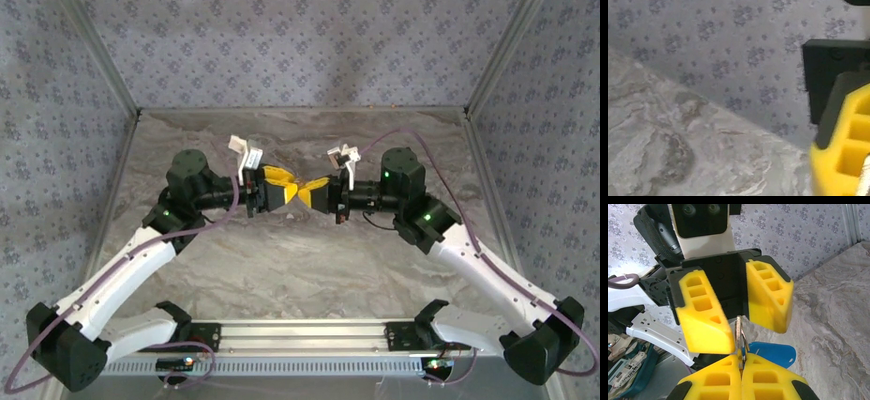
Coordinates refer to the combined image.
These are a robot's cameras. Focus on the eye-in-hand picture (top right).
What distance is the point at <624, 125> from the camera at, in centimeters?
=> 63.0 cm
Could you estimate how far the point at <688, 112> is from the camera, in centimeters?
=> 71.3 cm
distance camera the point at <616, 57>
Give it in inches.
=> 30.7 in
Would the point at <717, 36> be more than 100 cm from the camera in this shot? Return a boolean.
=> false
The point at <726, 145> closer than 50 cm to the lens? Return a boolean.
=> false
